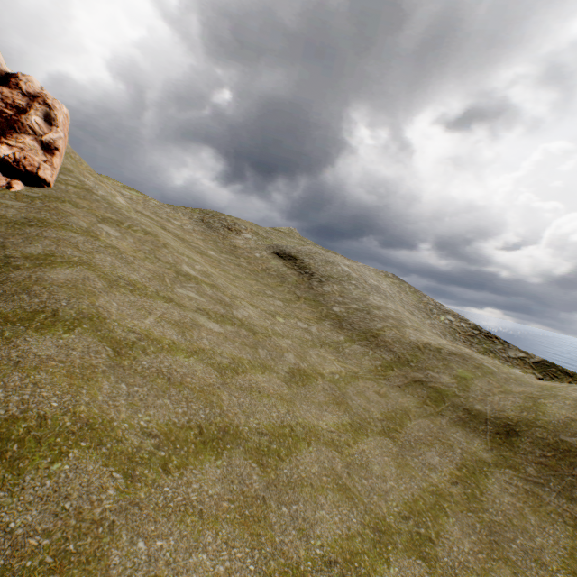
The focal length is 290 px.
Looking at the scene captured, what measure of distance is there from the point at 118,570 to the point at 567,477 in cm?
1366

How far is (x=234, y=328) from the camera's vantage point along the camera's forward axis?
12969mm

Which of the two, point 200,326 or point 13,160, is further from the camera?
point 13,160

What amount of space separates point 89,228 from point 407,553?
50.9ft

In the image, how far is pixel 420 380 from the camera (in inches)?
619

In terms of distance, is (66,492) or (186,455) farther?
(186,455)

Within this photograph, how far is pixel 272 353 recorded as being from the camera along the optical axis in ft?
42.4

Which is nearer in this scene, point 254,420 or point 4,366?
point 4,366

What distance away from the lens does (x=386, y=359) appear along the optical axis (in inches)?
688

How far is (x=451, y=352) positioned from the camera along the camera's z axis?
18.8m

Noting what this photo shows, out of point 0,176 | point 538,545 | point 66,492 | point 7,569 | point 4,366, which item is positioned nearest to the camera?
point 7,569

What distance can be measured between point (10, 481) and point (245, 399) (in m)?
5.42

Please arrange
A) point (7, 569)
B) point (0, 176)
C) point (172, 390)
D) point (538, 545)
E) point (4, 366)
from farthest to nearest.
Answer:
point (0, 176) > point (538, 545) > point (172, 390) > point (4, 366) > point (7, 569)

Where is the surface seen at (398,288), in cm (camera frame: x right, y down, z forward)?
(1627, 7, 4284)

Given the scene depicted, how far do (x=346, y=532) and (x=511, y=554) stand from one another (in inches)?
197

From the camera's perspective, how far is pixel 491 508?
8906 millimetres

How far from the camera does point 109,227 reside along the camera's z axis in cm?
1379

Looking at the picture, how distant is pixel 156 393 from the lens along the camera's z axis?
7.07 m

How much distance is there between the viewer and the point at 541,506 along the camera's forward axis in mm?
9219

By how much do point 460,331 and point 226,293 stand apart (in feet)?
110

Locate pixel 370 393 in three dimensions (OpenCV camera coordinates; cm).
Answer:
(393, 501, 1376)

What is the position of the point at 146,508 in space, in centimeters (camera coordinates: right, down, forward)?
(-246, 380, 499)

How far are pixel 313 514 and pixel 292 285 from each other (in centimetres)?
2008
